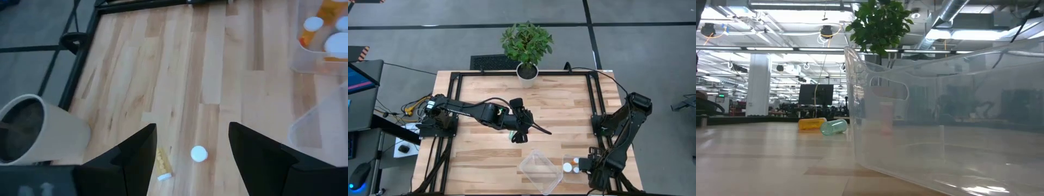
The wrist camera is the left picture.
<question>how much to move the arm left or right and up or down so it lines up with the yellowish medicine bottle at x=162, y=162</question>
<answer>39mm left and 192mm down.</answer>
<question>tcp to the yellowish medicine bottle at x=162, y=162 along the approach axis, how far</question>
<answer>203mm.</answer>
